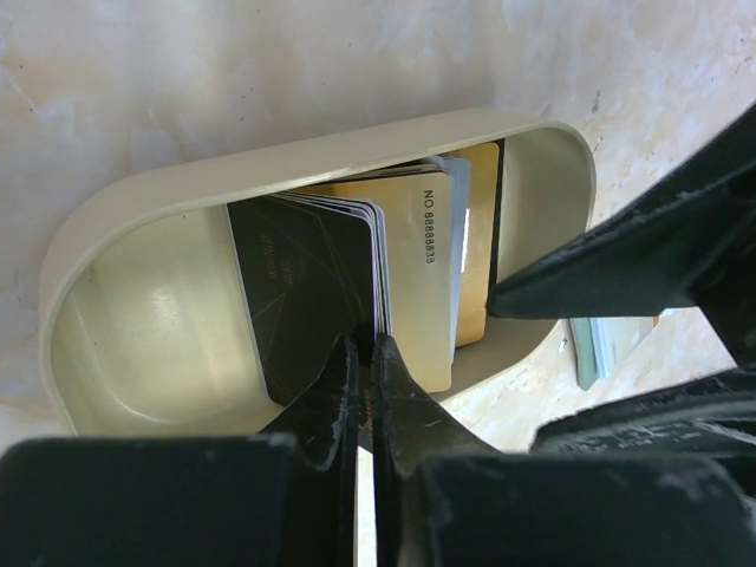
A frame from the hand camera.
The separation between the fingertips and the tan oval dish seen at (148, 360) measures three inches.
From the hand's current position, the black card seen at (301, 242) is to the left.
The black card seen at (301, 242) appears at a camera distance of six inches.
